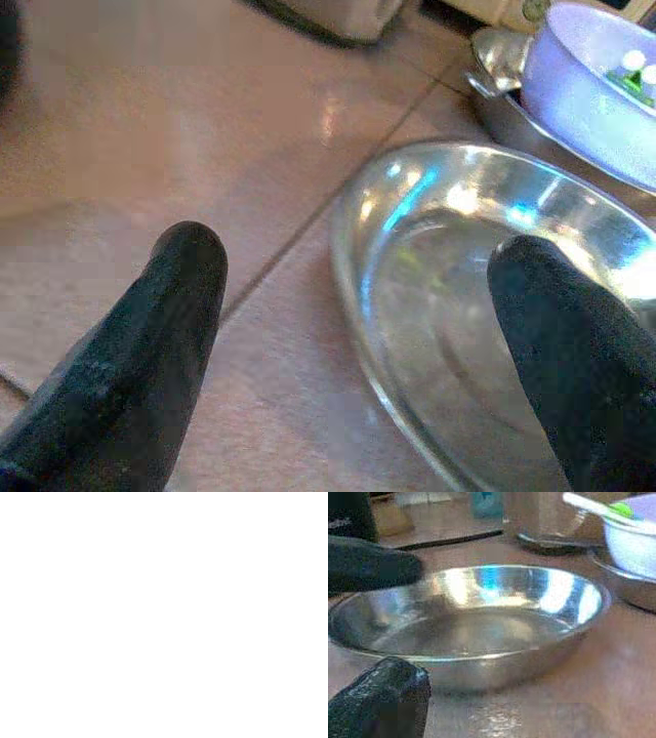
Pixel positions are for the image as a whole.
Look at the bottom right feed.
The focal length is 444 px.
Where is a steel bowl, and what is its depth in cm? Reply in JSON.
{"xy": [466, 617], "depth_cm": 31.7}
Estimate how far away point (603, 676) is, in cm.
24.1
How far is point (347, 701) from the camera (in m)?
0.072
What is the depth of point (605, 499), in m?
0.450
